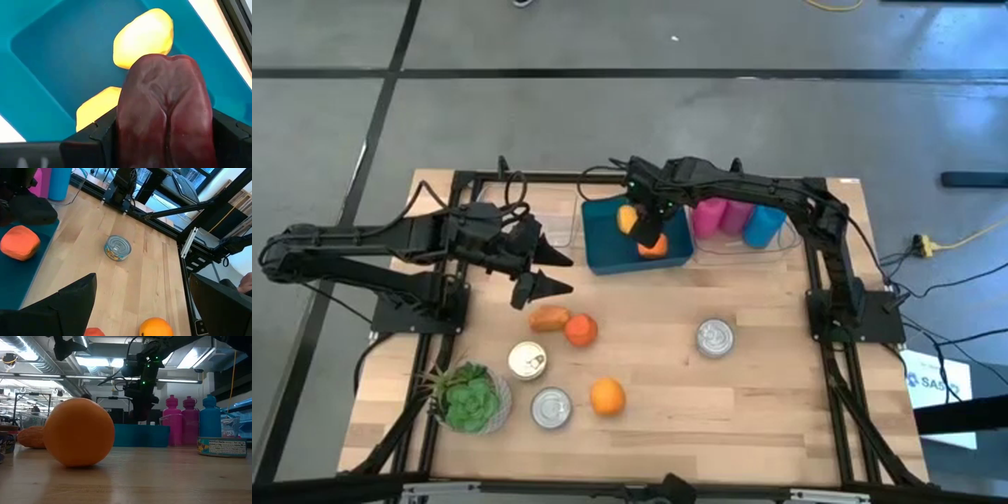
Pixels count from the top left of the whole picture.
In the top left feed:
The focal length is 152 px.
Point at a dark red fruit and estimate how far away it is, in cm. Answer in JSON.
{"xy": [163, 102], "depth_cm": 7.2}
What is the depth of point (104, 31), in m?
0.195
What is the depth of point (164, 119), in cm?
6.9
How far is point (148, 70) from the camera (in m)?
0.080
